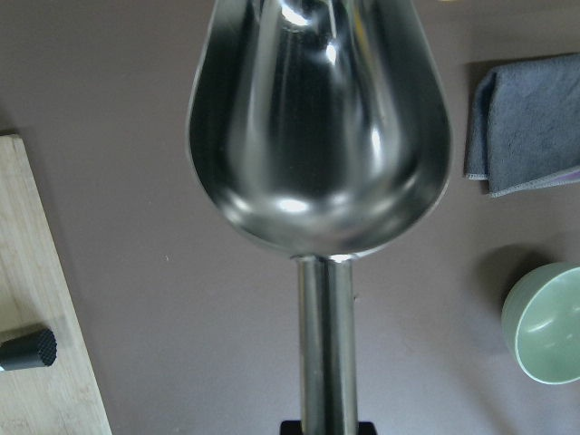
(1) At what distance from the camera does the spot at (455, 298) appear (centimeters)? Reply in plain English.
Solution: It's roughly 45.8 centimetres from the lens.
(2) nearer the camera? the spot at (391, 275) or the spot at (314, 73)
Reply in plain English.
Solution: the spot at (314, 73)
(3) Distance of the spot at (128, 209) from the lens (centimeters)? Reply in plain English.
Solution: Around 37.3 centimetres.
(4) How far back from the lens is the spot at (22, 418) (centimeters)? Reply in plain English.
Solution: 38.9 centimetres from the camera.
